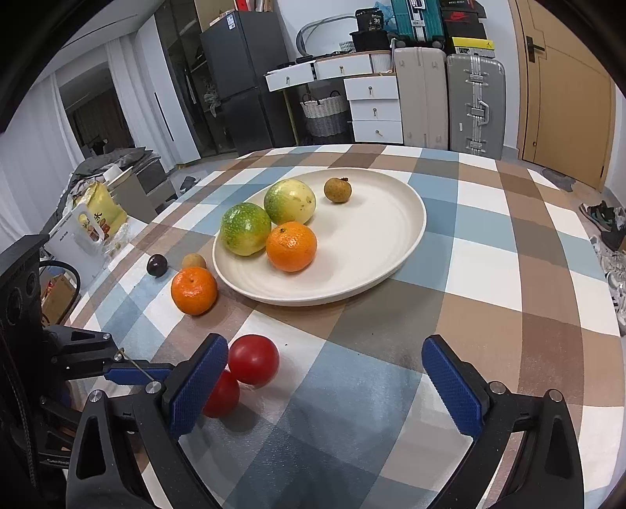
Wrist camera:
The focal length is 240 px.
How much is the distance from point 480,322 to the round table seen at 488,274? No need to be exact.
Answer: 0.05 m
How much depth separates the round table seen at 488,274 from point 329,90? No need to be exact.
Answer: 1.42 m
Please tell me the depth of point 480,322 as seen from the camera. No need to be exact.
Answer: 0.15 m
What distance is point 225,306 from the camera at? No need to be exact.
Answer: 0.21 m
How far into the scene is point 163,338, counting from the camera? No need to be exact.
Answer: 0.19 m
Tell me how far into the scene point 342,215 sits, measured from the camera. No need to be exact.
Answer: 0.26 m
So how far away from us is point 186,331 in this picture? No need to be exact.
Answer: 0.19 m
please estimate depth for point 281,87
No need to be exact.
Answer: 1.48 m
